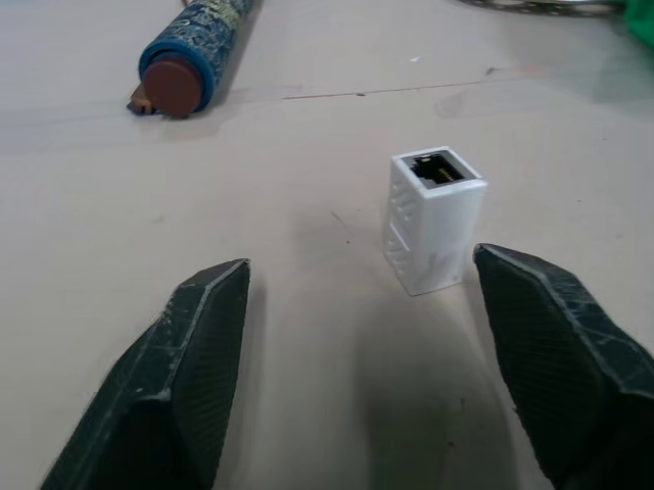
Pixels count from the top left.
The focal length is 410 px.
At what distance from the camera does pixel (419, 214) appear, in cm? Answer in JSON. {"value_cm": 9.6}
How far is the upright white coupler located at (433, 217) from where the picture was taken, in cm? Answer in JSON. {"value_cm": 9.6}
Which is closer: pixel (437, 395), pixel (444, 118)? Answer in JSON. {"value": "pixel (437, 395)"}
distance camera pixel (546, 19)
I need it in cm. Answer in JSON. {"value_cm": 27.8}
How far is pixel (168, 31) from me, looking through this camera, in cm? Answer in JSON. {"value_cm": 18.8}
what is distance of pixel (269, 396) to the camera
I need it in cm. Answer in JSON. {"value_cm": 9.2}
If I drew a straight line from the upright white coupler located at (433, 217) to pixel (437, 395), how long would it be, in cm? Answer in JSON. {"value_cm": 4.1}
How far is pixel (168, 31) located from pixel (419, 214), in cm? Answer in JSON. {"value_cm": 16.4}
